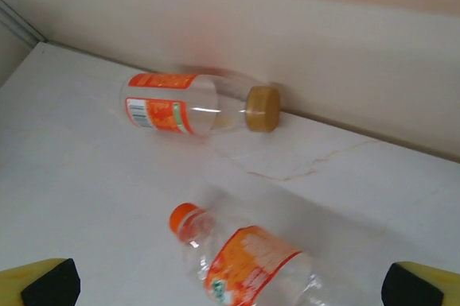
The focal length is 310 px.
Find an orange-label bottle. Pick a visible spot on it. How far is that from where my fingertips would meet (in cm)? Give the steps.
Where the fingertips would meet: at (230, 274), depth ≈ 9.4 cm
Orange-label bottle: at (249, 260), depth ≈ 19.2 cm
Forward = object depth − fingertip depth = 19.2 − 9.4 = 9.8 cm
Right of the fingertips ≈ 1.3 cm
Down from the fingertips ≈ 2.6 cm
Distance = √(forward² + right² + down²) = √(9.8² + 1.3² + 2.6²) = 10.2 cm
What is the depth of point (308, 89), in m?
0.25
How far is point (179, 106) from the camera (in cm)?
28.1
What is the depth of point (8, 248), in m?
0.38
